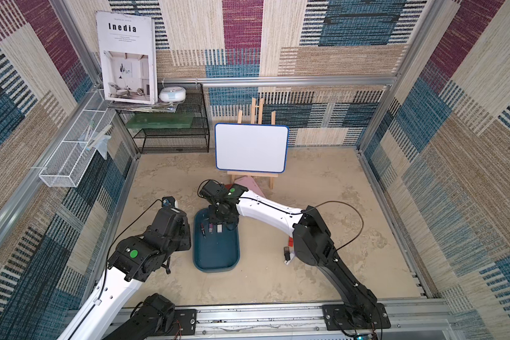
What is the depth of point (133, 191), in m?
1.087
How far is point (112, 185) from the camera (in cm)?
105.8
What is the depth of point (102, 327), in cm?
42.3
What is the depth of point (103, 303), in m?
0.420
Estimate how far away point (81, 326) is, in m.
0.404
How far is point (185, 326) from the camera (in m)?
0.740
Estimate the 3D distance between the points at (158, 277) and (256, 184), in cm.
53.4
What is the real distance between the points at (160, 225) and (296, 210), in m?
0.328
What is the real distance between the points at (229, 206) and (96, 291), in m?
0.352
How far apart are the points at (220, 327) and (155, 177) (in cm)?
69.8
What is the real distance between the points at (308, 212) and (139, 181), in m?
0.834
